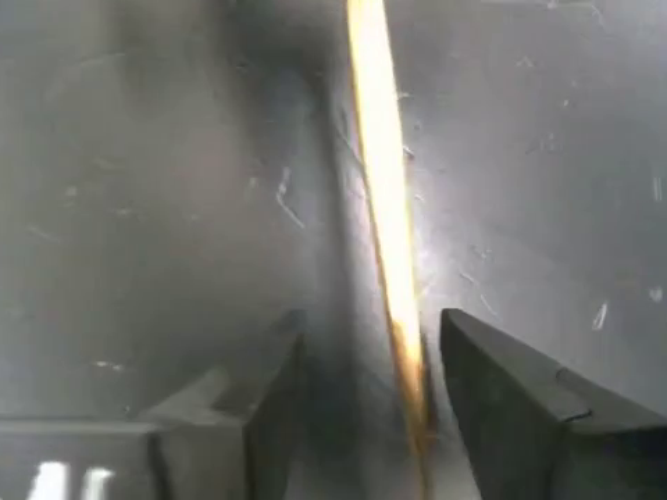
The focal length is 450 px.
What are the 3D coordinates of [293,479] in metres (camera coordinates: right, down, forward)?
(-0.011, 0.062, 0.121)

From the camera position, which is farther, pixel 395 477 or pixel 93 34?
pixel 93 34

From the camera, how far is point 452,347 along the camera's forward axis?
98 millimetres

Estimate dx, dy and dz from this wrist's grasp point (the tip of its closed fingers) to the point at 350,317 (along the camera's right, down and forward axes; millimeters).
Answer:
(-4, 0, 19)

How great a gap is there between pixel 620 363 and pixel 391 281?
71 mm

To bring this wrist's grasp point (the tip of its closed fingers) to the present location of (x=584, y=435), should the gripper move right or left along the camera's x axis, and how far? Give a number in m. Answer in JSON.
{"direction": "right", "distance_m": 0.022}

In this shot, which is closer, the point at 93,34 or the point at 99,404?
the point at 99,404

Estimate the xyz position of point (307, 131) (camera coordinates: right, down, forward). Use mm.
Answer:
(-8, -37, 140)

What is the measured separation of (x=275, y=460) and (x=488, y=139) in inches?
4.42

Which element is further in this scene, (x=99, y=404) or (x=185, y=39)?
(x=185, y=39)

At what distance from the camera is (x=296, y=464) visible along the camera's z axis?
0.122 m

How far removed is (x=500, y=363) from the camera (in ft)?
0.250

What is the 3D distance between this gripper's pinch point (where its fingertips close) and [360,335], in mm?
19

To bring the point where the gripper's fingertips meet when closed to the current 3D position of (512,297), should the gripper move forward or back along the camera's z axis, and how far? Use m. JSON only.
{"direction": "forward", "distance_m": 0.023}

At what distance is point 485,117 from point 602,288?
2.46 inches

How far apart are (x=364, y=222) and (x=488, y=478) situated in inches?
2.93

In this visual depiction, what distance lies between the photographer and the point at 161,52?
0.144 meters

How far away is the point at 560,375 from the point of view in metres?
0.072

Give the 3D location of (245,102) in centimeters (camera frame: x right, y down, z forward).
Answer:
(-2.8, -4.7, 14.2)

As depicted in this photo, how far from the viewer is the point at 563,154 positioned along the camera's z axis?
0.141 metres

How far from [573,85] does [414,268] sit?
8.1 centimetres

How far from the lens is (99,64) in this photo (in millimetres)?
143

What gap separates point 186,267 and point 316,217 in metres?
0.041

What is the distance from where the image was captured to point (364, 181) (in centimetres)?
13.6

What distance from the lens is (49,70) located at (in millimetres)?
142
